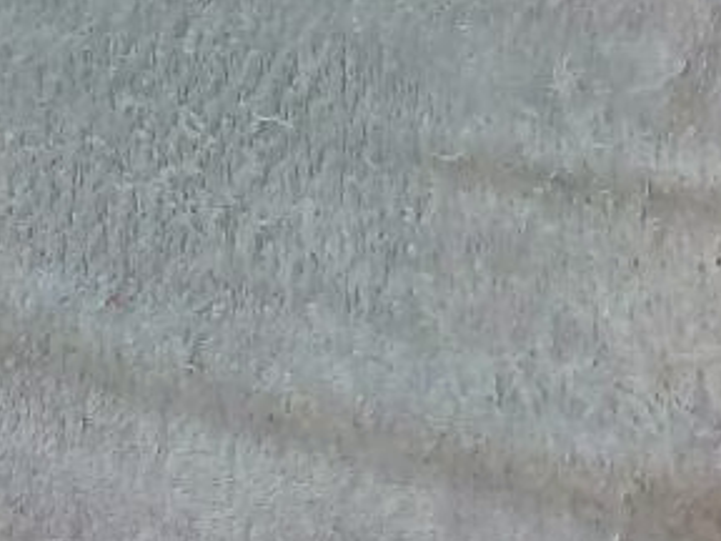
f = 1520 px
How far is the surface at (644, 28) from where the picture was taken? approximately 382mm
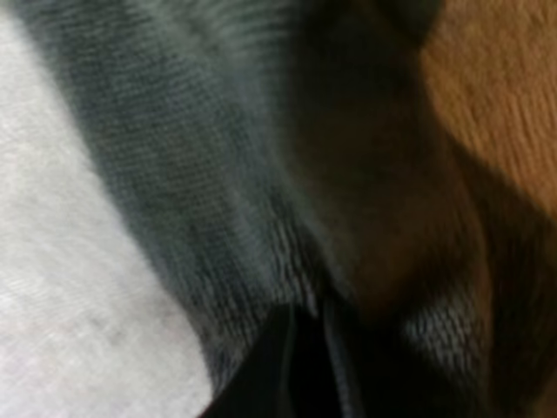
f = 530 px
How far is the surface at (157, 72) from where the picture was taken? approximately 133mm
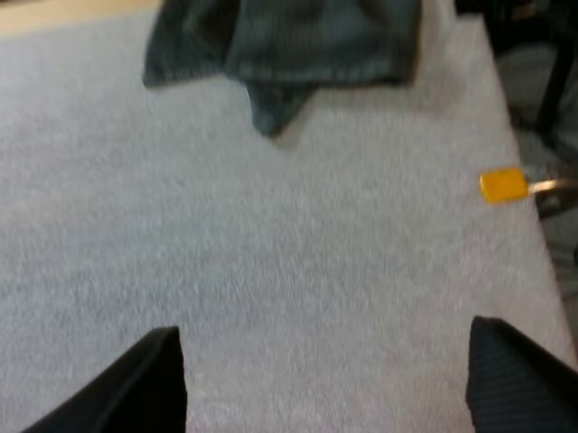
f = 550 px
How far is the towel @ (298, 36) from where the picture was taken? approximately 512mm
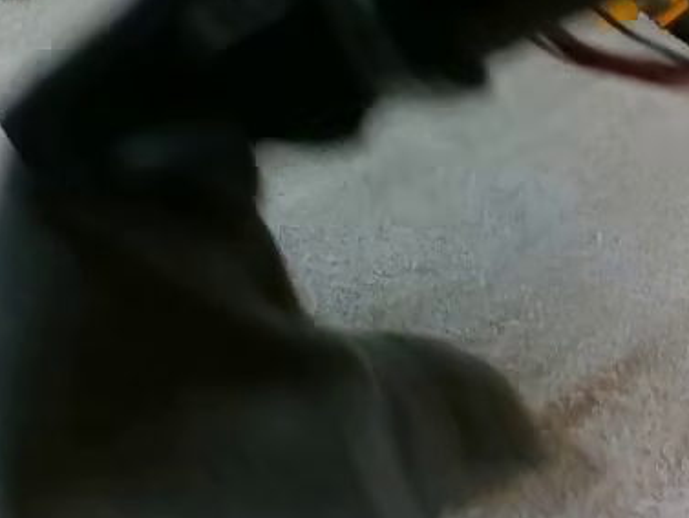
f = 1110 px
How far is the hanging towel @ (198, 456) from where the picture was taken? approximately 366mm
